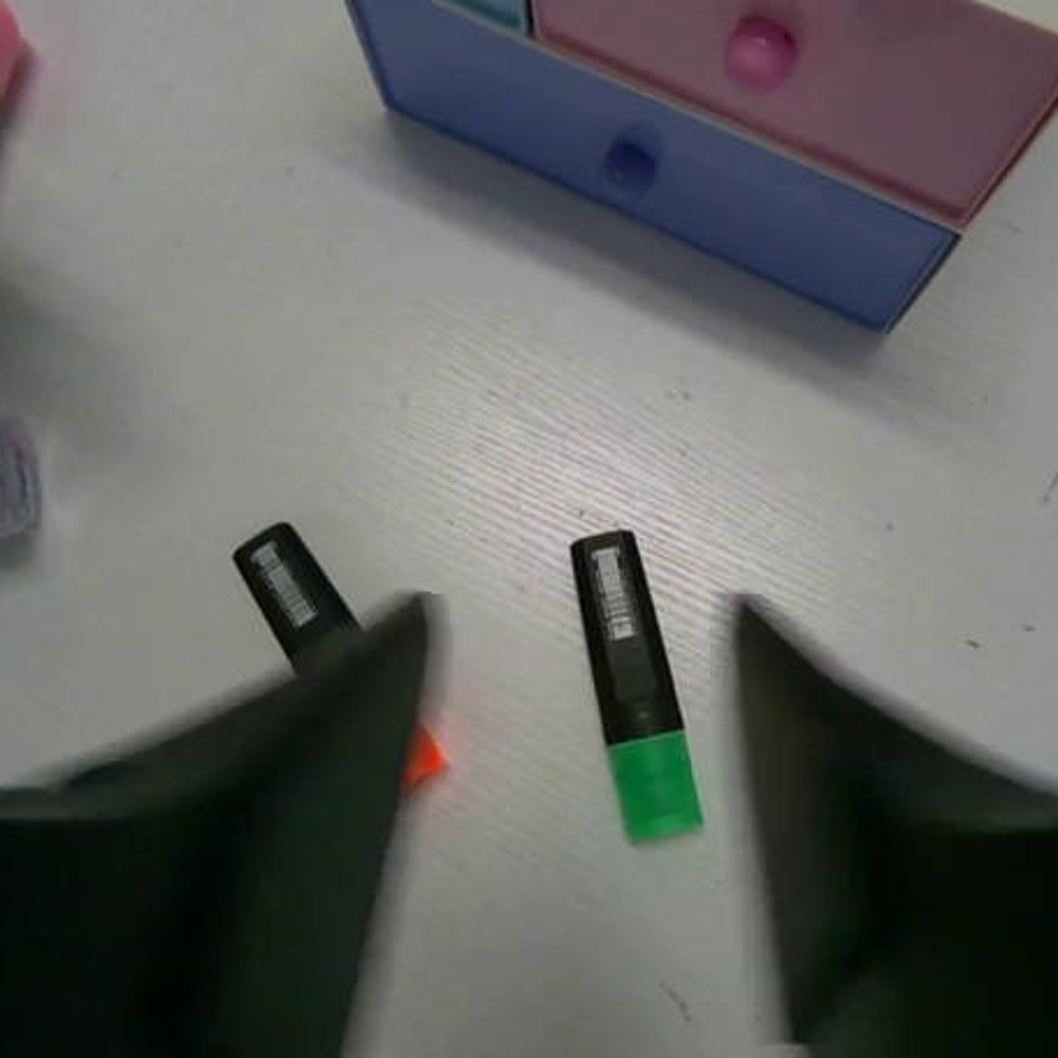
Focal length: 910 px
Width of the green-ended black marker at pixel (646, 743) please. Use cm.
2.6 cm
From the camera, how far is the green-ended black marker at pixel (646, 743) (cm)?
30.4 cm
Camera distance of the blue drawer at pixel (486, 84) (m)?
0.329 m
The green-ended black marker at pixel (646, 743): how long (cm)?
10.5 cm
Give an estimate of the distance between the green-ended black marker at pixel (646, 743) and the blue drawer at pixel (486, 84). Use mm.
241 mm
